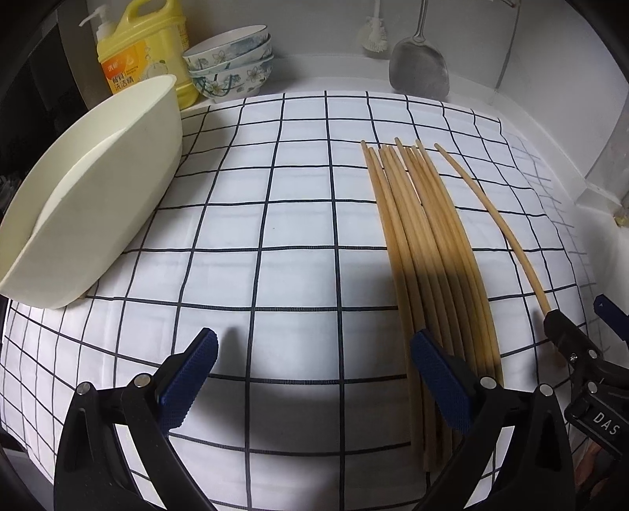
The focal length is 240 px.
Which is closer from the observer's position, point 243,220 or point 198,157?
point 243,220

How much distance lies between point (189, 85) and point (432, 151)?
0.327 meters

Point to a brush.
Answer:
(374, 36)

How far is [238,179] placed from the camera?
0.587ft

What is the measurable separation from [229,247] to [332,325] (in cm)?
8.1

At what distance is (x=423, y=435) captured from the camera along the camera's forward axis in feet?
0.305

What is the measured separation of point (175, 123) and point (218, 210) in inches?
3.71

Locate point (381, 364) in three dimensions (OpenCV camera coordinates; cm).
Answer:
(3.5, 5.2, 11.4)

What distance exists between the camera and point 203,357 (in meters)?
0.090

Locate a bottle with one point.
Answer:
[137, 59]

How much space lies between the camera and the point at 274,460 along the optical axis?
88mm

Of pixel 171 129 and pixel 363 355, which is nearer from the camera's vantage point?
pixel 363 355

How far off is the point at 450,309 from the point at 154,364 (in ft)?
0.581

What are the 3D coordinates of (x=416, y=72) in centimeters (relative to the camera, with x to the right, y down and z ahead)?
(13.8, -25.9, 23.0)

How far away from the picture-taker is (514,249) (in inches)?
5.74

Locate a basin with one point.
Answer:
[97,204]

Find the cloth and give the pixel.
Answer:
[275, 221]

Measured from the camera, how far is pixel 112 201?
4.24 inches

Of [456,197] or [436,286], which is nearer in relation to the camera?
[436,286]

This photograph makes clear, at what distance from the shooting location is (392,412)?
10.1 cm

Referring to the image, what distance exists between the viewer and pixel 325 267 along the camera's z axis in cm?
14.1
